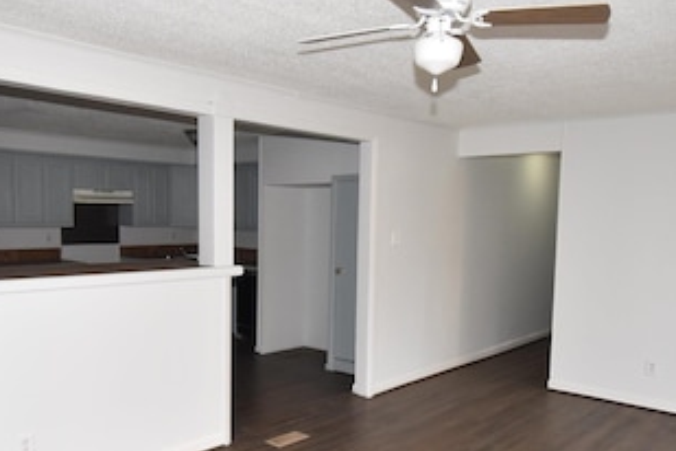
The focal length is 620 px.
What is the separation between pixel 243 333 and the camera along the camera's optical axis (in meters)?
7.39

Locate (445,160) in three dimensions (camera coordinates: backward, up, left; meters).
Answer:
(-6.21, 0.60, -1.02)

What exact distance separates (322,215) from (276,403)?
8.85ft

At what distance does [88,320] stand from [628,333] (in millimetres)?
4367

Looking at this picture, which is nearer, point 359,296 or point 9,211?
point 359,296

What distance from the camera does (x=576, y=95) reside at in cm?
451

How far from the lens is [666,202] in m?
5.23

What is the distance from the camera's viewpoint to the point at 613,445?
4330 mm

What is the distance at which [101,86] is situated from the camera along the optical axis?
3.38m

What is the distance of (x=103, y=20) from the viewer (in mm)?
2895

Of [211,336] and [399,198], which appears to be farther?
[399,198]

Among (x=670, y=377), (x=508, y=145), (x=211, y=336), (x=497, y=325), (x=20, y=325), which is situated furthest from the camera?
(x=497, y=325)

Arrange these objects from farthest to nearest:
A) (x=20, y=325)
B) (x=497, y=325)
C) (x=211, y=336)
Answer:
1. (x=497, y=325)
2. (x=211, y=336)
3. (x=20, y=325)

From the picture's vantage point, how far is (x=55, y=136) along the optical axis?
6.47 meters

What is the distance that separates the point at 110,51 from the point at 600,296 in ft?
14.5

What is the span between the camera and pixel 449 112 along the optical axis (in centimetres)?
530

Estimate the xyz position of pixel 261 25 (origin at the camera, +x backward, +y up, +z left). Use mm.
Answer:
(-2938, 899, 360)

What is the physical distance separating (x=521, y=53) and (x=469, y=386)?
3364 millimetres

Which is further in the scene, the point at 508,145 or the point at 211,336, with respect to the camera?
the point at 508,145

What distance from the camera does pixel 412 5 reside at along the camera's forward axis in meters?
2.17

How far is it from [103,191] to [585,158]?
5.16 m

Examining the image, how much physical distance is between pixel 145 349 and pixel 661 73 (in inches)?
135

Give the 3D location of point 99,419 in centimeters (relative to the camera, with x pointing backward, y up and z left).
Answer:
(-337, -111, 136)
